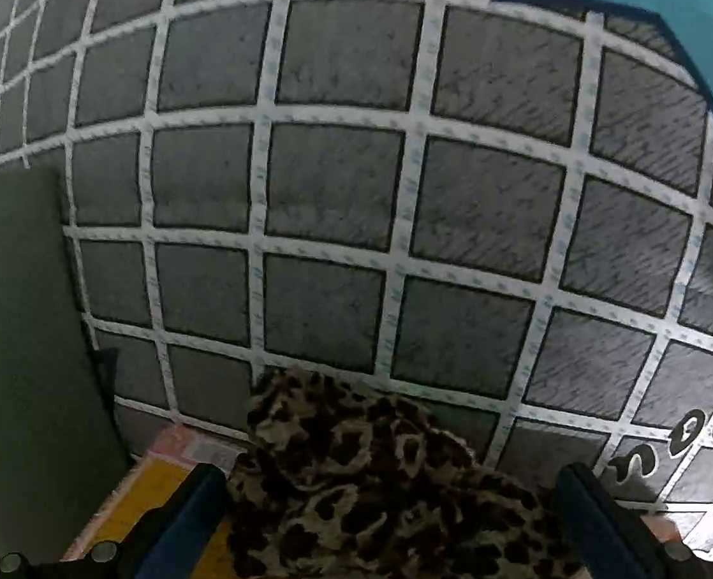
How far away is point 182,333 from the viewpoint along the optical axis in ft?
0.407

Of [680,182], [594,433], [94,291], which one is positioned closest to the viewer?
[680,182]

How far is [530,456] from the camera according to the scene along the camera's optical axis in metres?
0.110

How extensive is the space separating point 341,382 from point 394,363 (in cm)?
1.7

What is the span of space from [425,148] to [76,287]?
138 millimetres

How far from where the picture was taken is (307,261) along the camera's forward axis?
10.7cm

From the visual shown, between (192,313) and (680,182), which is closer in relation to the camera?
(680,182)

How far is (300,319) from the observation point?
0.113m

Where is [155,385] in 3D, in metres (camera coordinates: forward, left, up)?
(0.136, 0.079, -0.034)

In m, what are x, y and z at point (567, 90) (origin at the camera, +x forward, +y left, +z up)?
(0.078, -0.049, 0.052)

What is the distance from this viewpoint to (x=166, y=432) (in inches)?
5.46

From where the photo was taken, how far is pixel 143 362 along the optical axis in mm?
133

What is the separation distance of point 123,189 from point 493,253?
0.116 meters

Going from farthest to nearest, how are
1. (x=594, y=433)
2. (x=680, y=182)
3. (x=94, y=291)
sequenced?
(x=94, y=291)
(x=594, y=433)
(x=680, y=182)

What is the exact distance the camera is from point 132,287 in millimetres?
123

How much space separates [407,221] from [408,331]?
0.030 m

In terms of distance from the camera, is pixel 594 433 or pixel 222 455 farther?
pixel 222 455

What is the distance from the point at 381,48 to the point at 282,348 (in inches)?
3.51

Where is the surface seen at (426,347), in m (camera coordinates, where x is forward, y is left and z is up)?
(0.107, -0.019, -0.016)

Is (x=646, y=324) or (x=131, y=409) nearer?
(x=646, y=324)

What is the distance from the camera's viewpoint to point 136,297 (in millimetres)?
124

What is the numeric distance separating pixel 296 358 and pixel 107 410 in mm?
110

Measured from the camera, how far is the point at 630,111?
74mm
